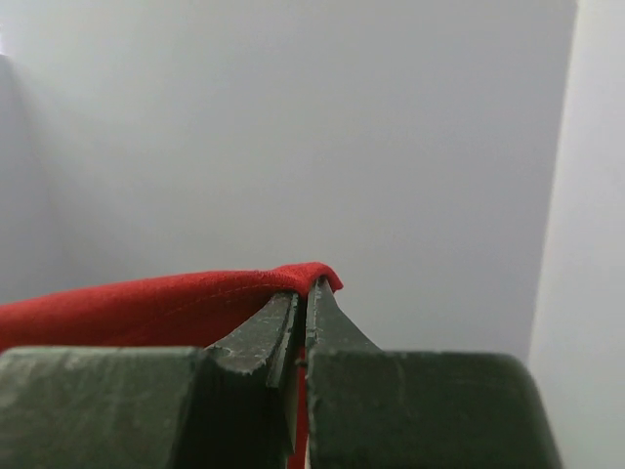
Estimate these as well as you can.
distance pixel x=580, y=318 and pixel x=439, y=95
Use m. Roughly is fine. Answer in JSON. -> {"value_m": 0.45}
Find out if pixel x=507, y=174 is farther than 1.1 m from the camera
Answer in JSON. -> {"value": false}
So is pixel x=439, y=95 further from the camera than 2 m, would you say? Answer in JSON. -> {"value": false}
Can you tell if pixel x=580, y=318 is more than 1 m away from the camera? Answer in JSON. -> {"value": false}
distance from camera to pixel x=320, y=302? Use m. Roughly is fine. Answer in JSON. -> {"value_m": 0.11}
Can you tell how far pixel x=421, y=164 is from the camera? Use m. Roughly is fine. Answer in JSON. -> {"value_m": 0.76}
What's the distance from my viewpoint to pixel x=167, y=59? Use m. Roughly is fine. Answer in JSON. -> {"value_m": 0.81}
the depth at pixel x=593, y=279? Use m. Roughly is fine. Answer in JSON. -> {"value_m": 0.57}
